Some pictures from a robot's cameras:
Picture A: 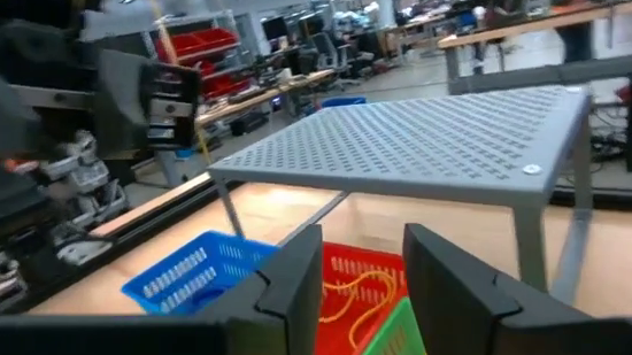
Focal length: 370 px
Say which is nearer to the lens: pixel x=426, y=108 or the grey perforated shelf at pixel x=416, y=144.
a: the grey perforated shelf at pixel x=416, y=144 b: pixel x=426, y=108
a
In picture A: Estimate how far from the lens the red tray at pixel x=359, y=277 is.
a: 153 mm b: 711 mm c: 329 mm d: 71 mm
c
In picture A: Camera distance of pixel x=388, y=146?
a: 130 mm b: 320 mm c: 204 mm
b
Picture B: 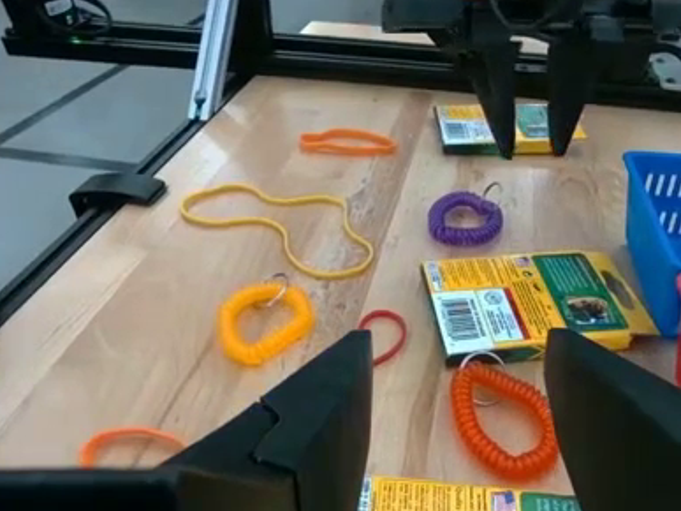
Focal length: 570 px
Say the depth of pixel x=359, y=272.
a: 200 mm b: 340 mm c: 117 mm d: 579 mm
b
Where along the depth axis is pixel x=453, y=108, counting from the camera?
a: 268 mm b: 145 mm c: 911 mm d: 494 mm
d
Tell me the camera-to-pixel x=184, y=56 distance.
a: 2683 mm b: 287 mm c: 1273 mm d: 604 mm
d
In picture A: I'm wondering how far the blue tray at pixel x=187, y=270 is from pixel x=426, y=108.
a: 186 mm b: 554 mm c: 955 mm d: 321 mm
d
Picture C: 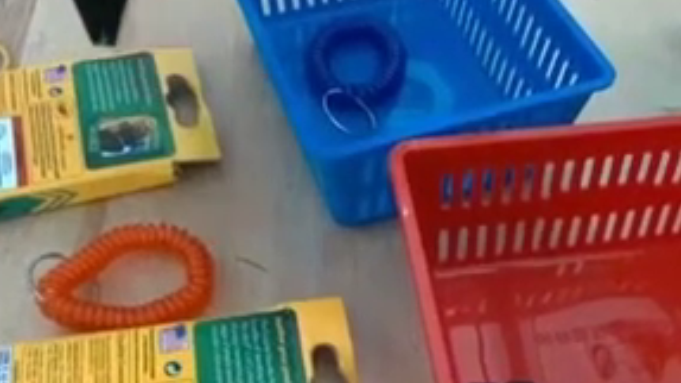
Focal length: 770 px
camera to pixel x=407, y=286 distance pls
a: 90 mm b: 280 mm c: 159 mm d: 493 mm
b
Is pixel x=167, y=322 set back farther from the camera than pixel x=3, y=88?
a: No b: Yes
a
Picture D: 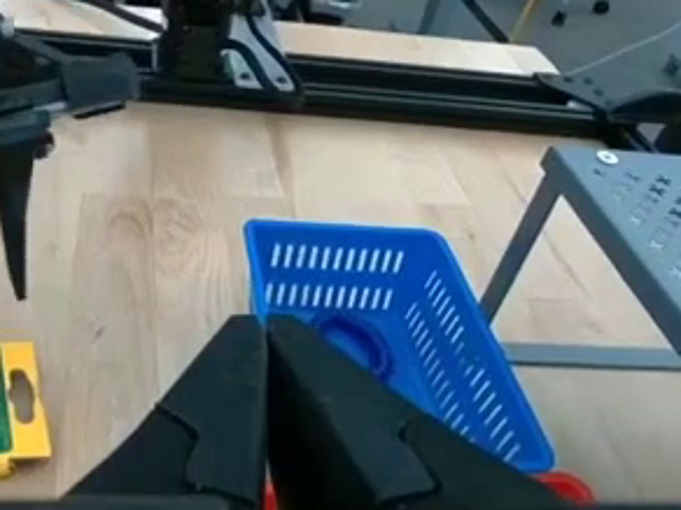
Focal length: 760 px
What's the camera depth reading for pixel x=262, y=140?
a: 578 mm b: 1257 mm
a
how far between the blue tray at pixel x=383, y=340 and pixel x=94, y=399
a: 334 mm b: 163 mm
b
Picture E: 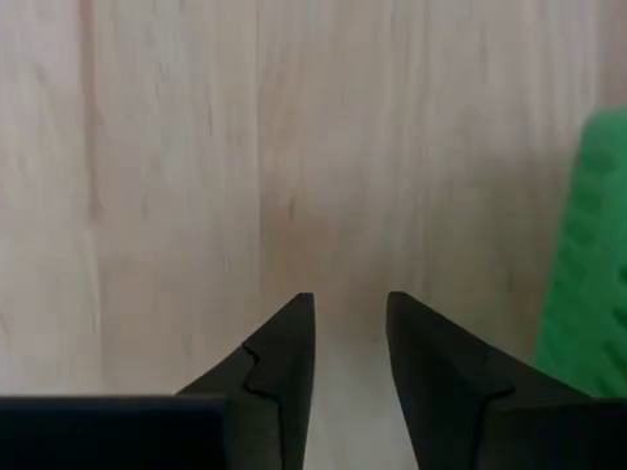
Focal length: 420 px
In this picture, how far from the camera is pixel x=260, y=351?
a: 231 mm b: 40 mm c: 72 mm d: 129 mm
c
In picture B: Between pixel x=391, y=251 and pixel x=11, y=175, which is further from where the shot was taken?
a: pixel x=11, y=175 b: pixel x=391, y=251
a
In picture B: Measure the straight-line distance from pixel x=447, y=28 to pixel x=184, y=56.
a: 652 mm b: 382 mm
b
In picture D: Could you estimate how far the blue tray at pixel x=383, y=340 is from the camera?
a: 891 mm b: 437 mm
b
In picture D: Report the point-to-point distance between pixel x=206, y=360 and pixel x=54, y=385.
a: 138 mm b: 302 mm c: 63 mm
b
